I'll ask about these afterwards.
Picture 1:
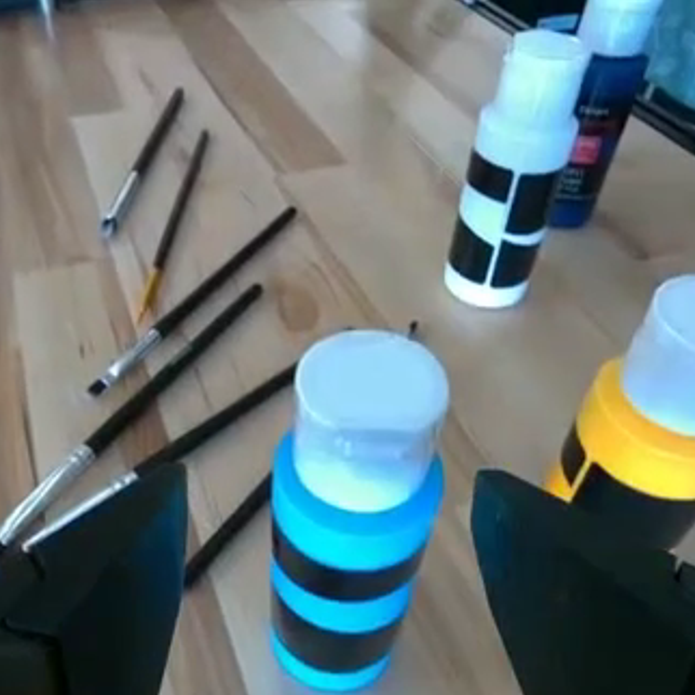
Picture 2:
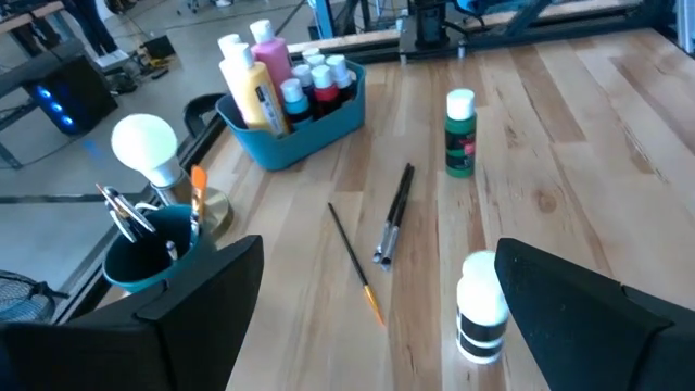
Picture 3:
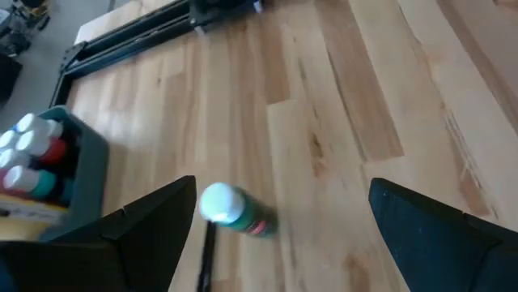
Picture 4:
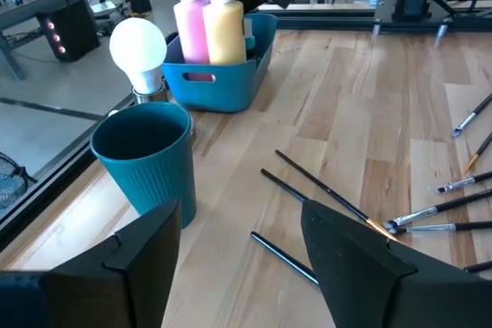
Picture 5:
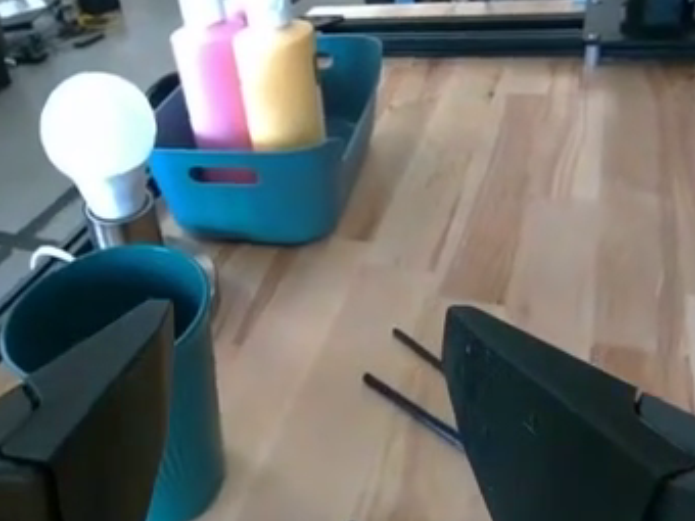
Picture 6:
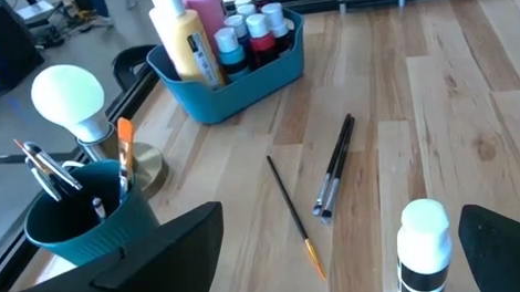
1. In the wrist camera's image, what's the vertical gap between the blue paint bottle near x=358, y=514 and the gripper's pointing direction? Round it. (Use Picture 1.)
Down 1 cm.
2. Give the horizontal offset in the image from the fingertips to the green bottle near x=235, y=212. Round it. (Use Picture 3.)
Left 3 cm.
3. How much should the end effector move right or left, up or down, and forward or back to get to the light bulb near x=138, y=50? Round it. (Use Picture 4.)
Left 9 cm, up 6 cm and forward 22 cm.
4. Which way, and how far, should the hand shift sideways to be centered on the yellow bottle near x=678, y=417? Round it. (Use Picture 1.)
Right 7 cm.
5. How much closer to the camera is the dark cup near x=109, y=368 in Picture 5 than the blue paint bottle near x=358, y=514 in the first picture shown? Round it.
5 cm.
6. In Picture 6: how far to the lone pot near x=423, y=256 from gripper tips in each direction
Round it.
Right 6 cm, down 7 cm and forward 9 cm.
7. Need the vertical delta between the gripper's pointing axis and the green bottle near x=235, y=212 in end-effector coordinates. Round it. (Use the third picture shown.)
Down 5 cm.
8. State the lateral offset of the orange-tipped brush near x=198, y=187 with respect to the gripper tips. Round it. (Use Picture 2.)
Left 12 cm.
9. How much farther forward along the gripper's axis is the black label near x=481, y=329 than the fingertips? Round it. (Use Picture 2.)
About 9 cm.
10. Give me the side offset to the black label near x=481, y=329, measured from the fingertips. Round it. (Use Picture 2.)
Right 8 cm.
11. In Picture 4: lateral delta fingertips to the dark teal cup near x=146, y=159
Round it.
Left 6 cm.
